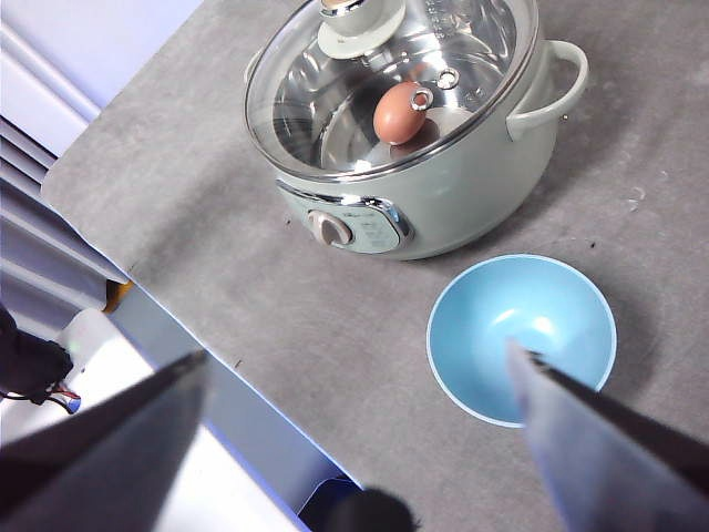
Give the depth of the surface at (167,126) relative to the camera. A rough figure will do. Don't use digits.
seventy-two centimetres

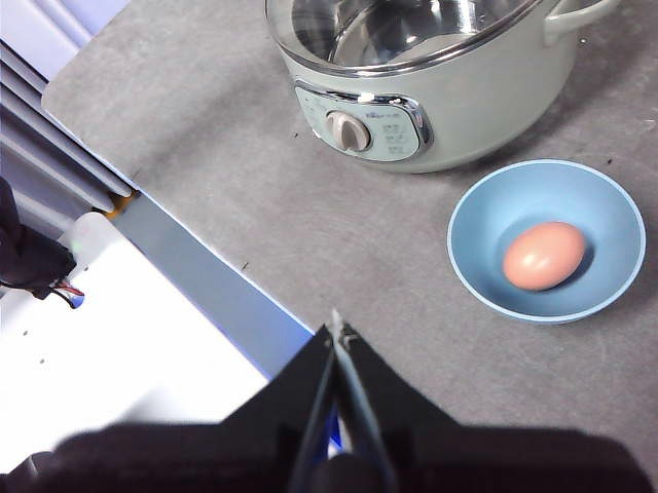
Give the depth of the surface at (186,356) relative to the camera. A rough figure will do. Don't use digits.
forty-three centimetres

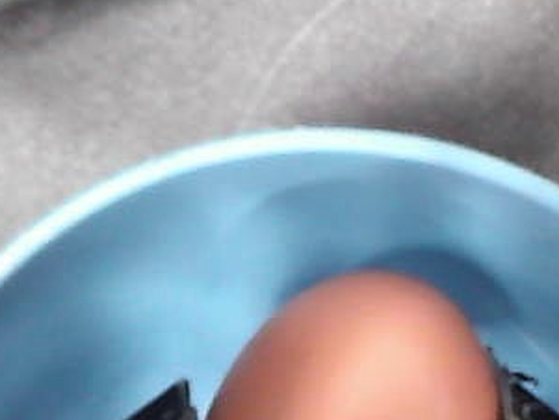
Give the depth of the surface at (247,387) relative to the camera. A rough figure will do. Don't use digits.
eleven centimetres

